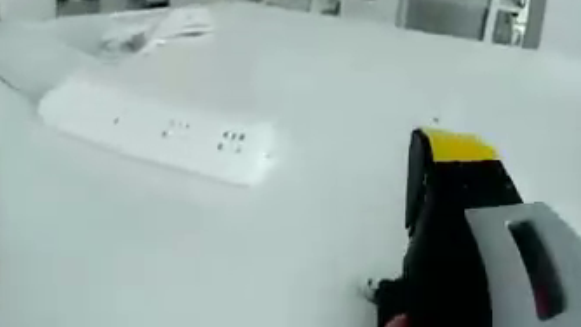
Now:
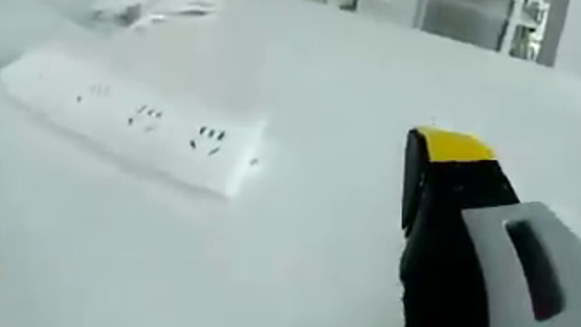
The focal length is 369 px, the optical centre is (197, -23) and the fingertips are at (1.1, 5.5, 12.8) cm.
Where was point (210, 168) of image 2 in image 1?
[233, 165]
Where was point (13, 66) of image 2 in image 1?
[48, 97]
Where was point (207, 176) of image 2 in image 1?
[231, 172]
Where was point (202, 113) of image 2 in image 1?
[221, 122]
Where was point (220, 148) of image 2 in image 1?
[241, 148]
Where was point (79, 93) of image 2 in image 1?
[115, 115]
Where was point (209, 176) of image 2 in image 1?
[233, 172]
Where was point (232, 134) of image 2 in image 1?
[250, 136]
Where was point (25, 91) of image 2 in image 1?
[61, 118]
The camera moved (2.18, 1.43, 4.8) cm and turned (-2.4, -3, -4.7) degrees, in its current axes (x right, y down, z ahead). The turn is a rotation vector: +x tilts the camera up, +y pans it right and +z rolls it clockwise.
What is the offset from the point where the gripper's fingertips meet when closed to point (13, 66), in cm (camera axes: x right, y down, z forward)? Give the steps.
In image 1: (48, 97)
Lens distortion: too large to triangulate
Depth by eye ≈ 27.7 cm
Right of the camera ≈ -15.6 cm
Down from the camera ≈ 7.6 cm
Offset = (right, down, depth) - fingertips = (-15.6, 7.6, 27.7) - (1.1, 5.5, 12.8) = (-16.7, 2.1, 14.9) cm
Between the fingers? no
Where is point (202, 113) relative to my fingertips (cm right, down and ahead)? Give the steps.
In image 1: (221, 122)
Lens distortion: small
With the camera's turn undone = (221, 122) rotated by (2.4, 3, 4.7) degrees = (229, 107)
Parallax in x = 229 - 202 = 27 px
Pixels from centre = 229 - 197 = 32 px
Depth = (focal length * move right - pixels from centre * move ahead) / parallax = (369 * 2.18 - 32 * 4.8) / 27 = (804.42 - 153.6) / 27 = 650.82 / 27 = 24.1 cm
Right of the camera ≈ 0.3 cm
Down from the camera ≈ 9.4 cm
Offset = (right, down, depth) - fingertips = (0.3, 9.4, 24.1) - (1.1, 5.5, 12.8) = (-0.8, 3.9, 11.3) cm
Between the fingers? no
